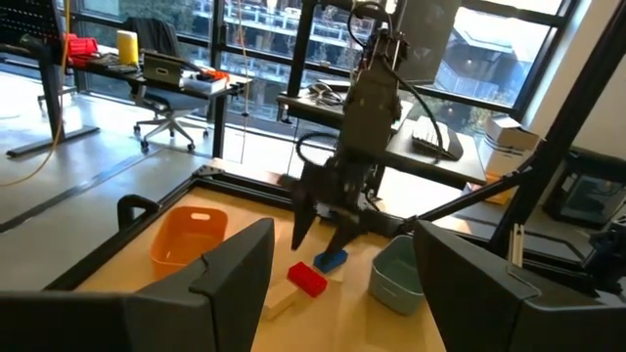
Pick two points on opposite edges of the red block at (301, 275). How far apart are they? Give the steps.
Physical size ~ 6.9 cm
Opposite edges: (290, 267), (322, 291)
Size in pixels = sqrt((322 - 290)**2 + (291 - 267)**2) = 40 px
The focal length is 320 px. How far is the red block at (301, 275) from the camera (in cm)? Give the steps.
Depth = focal length * physical size / size in pixels = 320 * 6.9 / 40 = 55.2 cm
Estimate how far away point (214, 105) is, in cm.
232.6
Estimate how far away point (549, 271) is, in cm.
71.5
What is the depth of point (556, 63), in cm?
280.9
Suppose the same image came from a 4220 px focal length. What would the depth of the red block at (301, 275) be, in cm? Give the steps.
Depth = focal length * physical size / size in pixels = 4220 * 6.9 / 40 = 728.0 cm
